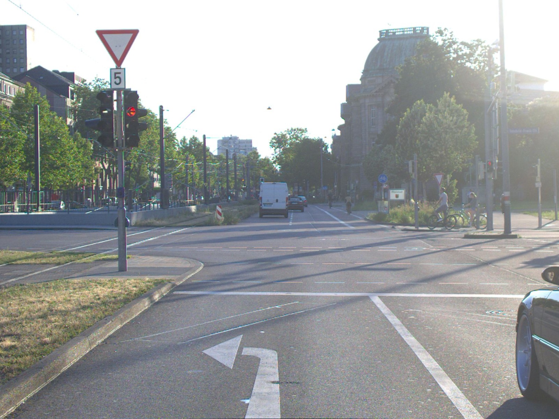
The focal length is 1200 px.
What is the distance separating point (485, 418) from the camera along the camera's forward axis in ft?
26.5

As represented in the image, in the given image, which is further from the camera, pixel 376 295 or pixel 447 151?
pixel 447 151

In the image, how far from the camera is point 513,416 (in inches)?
321

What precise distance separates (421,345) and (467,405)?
3354 mm

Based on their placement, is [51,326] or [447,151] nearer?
[51,326]

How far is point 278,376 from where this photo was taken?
9853mm

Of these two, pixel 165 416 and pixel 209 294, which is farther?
pixel 209 294

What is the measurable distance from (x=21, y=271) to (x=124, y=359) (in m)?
14.1

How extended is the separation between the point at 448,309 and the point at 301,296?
2515 mm

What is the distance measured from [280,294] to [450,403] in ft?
30.7

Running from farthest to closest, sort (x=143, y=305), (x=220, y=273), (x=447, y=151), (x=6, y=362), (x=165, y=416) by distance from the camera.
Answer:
(x=447, y=151)
(x=220, y=273)
(x=143, y=305)
(x=6, y=362)
(x=165, y=416)

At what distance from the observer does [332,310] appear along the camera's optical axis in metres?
15.6

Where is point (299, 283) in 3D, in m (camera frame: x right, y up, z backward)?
(0.34, -1.25, -20.38)

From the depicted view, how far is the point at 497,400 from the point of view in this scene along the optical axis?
8889 mm

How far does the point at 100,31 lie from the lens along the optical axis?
2302 centimetres

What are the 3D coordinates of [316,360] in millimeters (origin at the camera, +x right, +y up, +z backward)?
(332, -1349, -10760)

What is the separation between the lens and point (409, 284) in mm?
20222

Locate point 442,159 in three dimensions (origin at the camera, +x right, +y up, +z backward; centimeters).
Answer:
(947, 292, -6957)

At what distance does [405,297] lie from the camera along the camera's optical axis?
58.3 ft

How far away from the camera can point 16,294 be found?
1823 centimetres

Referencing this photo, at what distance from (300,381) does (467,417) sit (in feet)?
6.04

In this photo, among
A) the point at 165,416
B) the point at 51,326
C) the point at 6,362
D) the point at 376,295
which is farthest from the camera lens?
the point at 376,295

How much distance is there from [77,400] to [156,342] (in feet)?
11.1
